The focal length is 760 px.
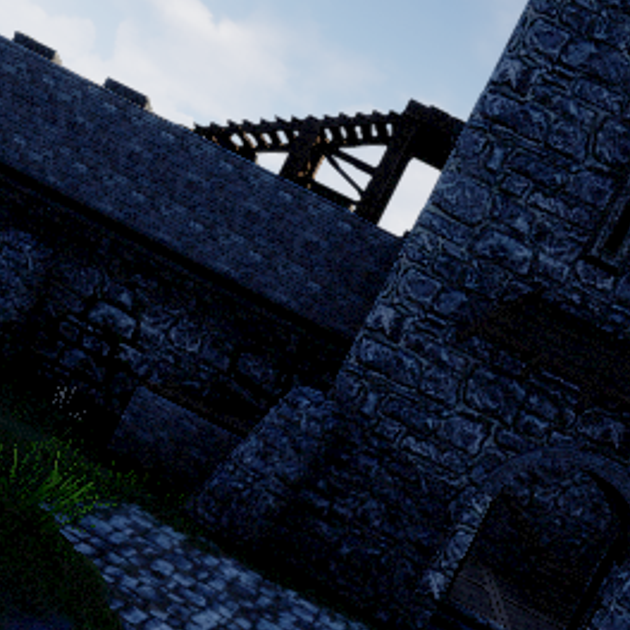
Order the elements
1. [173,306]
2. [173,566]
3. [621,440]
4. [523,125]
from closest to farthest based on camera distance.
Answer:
[173,566], [621,440], [523,125], [173,306]

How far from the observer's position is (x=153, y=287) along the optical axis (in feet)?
60.9

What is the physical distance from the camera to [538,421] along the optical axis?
13.3 meters

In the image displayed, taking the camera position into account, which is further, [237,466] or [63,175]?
[63,175]

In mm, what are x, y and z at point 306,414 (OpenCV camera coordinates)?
(-112, 1828, 13689)

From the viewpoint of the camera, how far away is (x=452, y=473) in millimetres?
13462

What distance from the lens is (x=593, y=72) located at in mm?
13972

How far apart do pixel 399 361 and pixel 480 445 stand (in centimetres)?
212

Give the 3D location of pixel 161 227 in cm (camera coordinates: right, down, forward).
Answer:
(-340, -185, 1819)

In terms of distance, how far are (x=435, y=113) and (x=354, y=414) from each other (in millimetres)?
7789

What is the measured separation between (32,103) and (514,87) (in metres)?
11.1

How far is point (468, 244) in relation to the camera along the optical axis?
13.9 meters

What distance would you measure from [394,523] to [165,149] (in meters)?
10.1

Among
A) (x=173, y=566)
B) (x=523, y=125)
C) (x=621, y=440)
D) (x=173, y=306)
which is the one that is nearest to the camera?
(x=173, y=566)

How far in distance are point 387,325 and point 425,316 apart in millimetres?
716

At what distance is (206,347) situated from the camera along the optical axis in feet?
59.7

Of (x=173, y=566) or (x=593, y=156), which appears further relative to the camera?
(x=593, y=156)

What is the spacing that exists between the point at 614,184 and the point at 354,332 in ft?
20.7

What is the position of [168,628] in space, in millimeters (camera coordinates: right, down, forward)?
(-1663, 3601, 8490)

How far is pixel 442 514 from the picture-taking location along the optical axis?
13356mm

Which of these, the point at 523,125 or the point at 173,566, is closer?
the point at 173,566

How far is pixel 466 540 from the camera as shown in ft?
42.9

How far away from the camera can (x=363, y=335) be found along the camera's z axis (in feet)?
46.4
